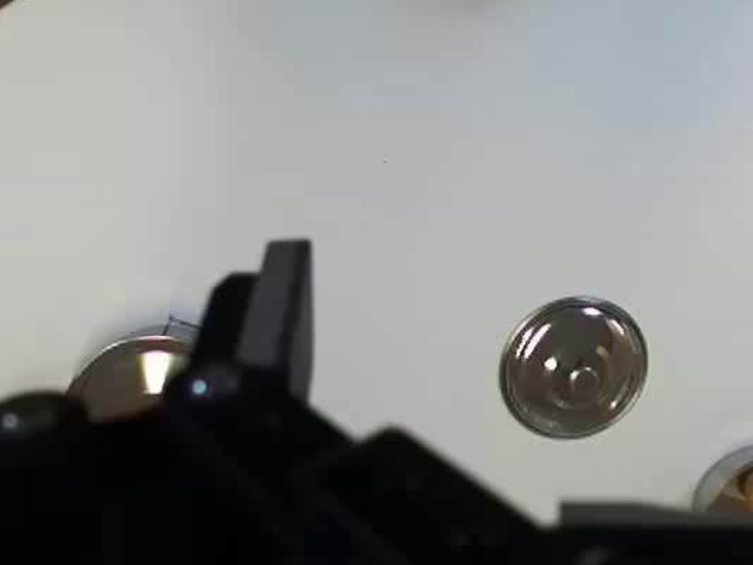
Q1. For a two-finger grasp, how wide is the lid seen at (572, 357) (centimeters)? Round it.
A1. About 9 cm.

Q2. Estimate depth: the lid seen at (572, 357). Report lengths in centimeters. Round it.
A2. About 64 cm.

